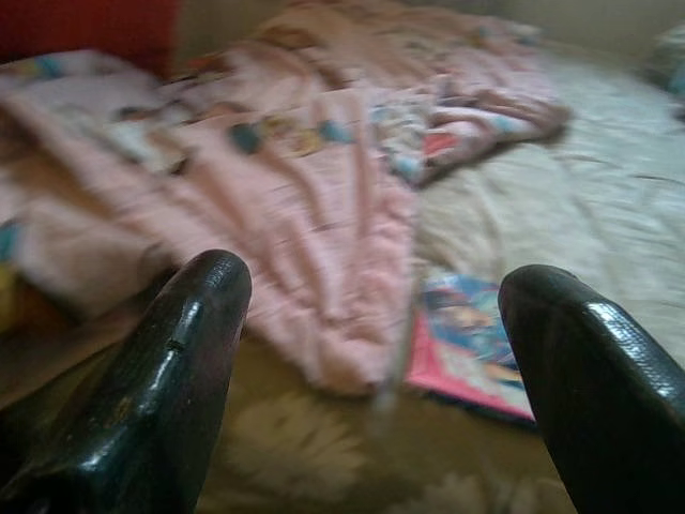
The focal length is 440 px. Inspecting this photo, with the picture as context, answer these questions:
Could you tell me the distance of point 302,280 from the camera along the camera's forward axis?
1.241 ft

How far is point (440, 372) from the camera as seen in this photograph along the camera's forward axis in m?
0.35

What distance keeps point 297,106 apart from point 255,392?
0.37 m

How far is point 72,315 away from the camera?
0.30 m

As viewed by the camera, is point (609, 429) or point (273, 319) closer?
point (609, 429)

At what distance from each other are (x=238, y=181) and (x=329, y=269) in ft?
0.42

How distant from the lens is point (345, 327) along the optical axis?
1.179 ft

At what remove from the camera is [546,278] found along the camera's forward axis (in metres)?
0.09

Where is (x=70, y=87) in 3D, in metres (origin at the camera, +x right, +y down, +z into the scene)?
(-0.300, -0.188, 0.471)

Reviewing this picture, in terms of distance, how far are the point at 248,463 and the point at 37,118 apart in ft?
1.02

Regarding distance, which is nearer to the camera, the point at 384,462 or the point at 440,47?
the point at 384,462

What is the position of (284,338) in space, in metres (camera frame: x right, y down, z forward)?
(-0.046, 0.062, 0.337)

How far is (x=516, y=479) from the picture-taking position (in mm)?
324

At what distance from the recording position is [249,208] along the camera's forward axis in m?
0.40

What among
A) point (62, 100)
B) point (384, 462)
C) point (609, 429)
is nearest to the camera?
point (609, 429)

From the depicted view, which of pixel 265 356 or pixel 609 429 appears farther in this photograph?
pixel 265 356

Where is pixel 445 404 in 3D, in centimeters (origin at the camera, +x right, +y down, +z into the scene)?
(8.0, 11.4, 33.8)

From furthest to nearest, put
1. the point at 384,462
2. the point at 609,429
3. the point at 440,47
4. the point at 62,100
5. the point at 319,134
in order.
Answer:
1. the point at 440,47
2. the point at 319,134
3. the point at 62,100
4. the point at 384,462
5. the point at 609,429

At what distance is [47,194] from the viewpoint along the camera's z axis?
31.7 centimetres

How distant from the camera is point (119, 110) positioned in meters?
0.50

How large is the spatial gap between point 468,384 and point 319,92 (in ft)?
1.78

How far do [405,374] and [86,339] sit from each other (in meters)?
0.24

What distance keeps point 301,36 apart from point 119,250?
0.75 meters
